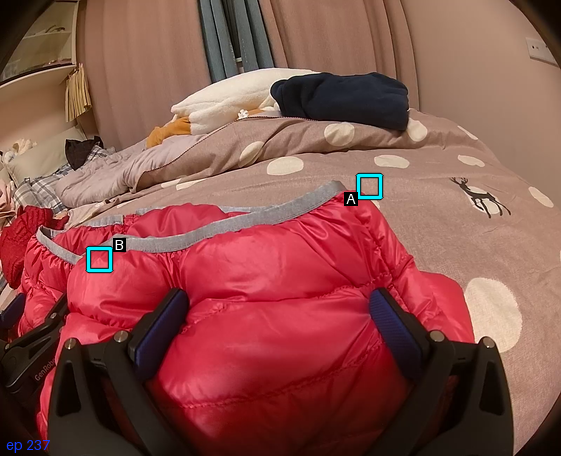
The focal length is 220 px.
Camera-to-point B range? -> ~9.6 cm
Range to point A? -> ~27.6 cm
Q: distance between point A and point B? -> ~30.4 cm
